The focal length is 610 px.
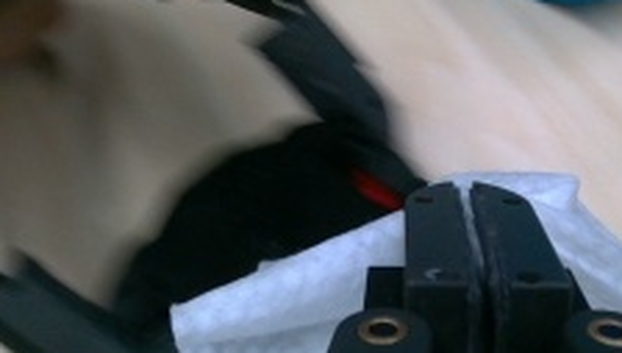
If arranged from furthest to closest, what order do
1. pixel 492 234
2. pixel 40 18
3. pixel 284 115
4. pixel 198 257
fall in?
pixel 284 115 > pixel 40 18 > pixel 198 257 > pixel 492 234

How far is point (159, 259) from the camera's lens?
0.403ft

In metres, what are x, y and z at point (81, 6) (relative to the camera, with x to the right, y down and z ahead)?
(-0.076, -0.057, 0.219)

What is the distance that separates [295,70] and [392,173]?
3.3 centimetres

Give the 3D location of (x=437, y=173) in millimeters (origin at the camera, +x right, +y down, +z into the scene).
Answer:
(35, -1, 165)

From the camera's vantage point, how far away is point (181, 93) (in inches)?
7.55

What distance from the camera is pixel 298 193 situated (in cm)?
12.4

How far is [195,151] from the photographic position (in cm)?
17.8

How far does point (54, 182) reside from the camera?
0.583 feet

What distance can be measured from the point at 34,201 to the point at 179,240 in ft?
0.228

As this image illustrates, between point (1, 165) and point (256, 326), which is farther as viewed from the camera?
point (1, 165)

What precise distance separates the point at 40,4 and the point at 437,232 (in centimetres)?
11.4

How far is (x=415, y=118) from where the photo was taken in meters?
0.177

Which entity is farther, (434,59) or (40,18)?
(434,59)

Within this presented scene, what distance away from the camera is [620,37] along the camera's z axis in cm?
18.7

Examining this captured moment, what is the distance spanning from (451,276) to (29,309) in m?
0.081

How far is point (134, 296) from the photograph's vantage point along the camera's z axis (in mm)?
122

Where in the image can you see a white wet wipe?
(315, 301)
